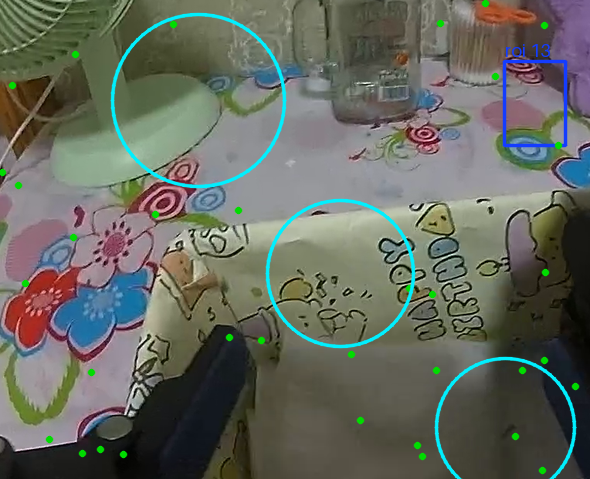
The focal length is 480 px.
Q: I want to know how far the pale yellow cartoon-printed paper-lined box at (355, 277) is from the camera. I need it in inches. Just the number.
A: 6.6
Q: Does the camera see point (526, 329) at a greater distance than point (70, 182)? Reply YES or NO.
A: NO
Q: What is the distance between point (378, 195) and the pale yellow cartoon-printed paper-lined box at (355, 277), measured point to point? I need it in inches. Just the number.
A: 6.2
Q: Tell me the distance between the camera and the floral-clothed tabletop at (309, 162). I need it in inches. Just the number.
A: 13.9
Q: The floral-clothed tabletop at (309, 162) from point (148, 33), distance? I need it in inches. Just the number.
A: 10.6
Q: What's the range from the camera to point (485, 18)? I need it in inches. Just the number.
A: 13.6
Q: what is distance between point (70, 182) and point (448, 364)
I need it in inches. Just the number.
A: 13.5
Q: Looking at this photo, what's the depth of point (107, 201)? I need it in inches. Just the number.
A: 14.0
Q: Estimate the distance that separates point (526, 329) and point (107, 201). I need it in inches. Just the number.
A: 12.2
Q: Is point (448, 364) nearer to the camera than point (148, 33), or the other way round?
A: point (448, 364)
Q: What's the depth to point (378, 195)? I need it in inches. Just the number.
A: 12.4
